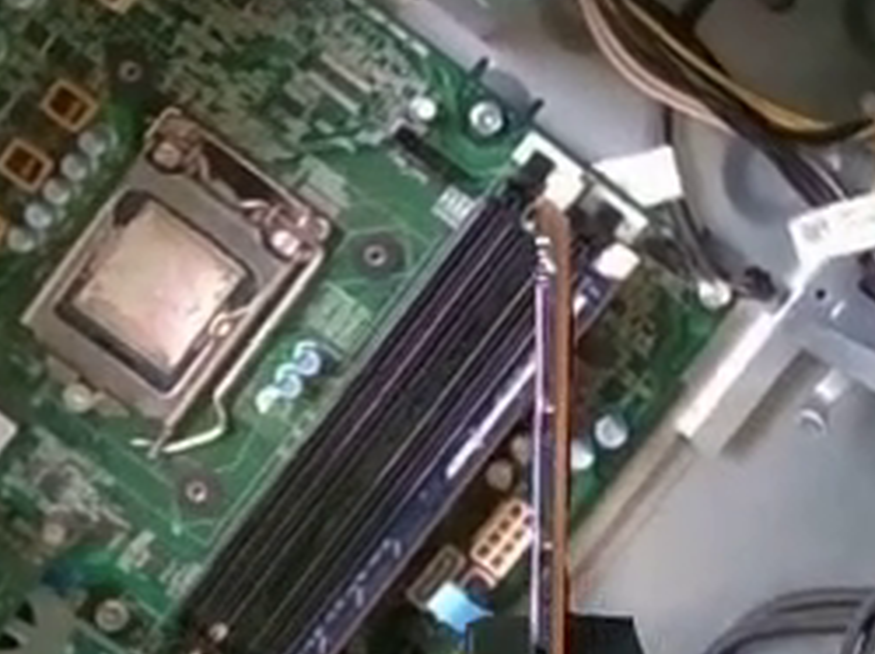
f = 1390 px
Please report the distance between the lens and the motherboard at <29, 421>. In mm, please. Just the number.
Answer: 346
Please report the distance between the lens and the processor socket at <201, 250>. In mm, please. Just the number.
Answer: 339
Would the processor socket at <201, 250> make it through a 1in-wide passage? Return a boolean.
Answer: false
